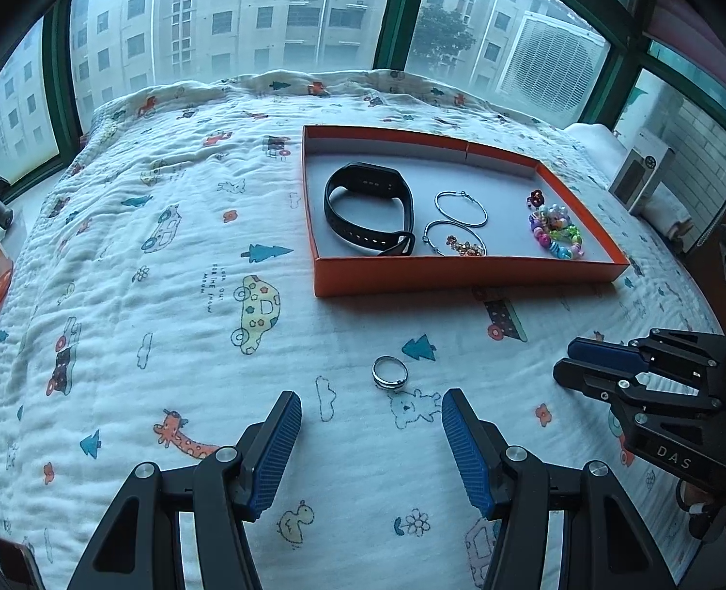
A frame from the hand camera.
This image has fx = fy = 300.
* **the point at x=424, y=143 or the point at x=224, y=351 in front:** the point at x=224, y=351
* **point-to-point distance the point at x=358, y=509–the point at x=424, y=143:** 32.2 cm
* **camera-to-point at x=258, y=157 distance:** 25.6 cm
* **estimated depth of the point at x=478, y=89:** 49.4 cm
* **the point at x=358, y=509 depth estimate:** 10.0 cm
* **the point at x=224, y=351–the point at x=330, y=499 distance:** 8.7 cm
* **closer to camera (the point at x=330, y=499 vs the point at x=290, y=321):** the point at x=330, y=499
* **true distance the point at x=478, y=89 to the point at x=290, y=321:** 63.7 cm
